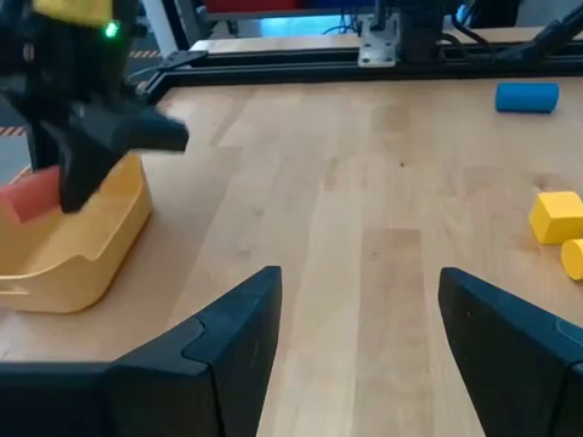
(1) Can you tell me the distance from the gripper's fingers to the blue cylinder seen at (522, 97)? (in centimeters)
Solution: 42.5 cm
